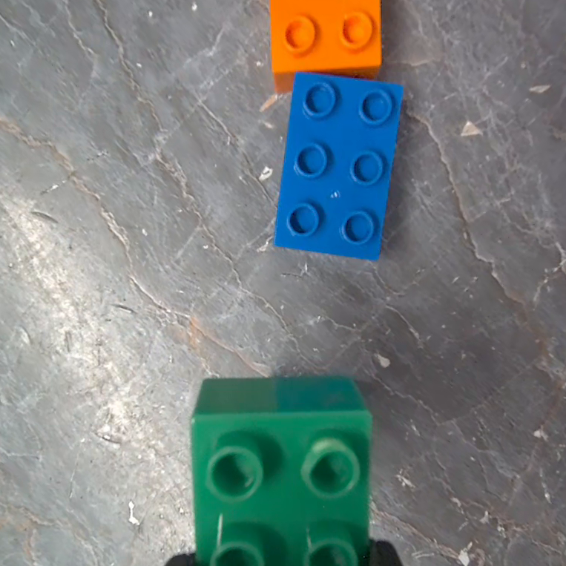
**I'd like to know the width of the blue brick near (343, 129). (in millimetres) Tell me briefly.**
31 mm or so.

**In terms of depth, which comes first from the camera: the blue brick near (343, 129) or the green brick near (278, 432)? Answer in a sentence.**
Pretty sure it's the green brick.

